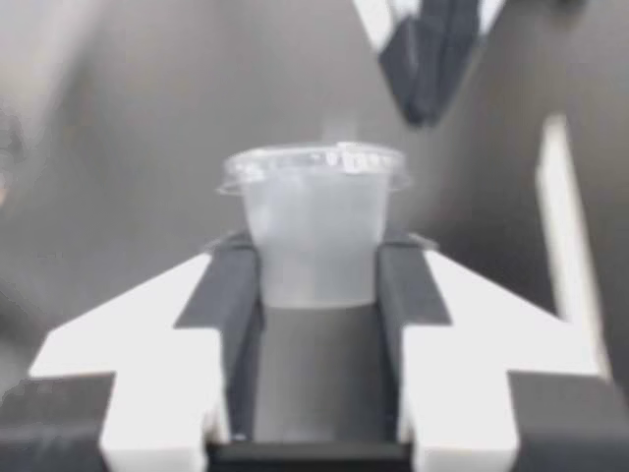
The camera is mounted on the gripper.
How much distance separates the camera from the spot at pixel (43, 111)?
0.411m
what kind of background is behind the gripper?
It's a blurry, plain grey surface.
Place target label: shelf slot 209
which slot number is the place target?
Slot 209
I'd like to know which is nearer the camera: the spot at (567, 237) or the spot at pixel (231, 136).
the spot at (567, 237)
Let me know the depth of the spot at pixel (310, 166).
0.102m
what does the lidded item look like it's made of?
It looks like translucent plastic.
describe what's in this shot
A black and white gripper has a small cloudy cup with a clear lid between its fingers, with a blurred grey background behind it.
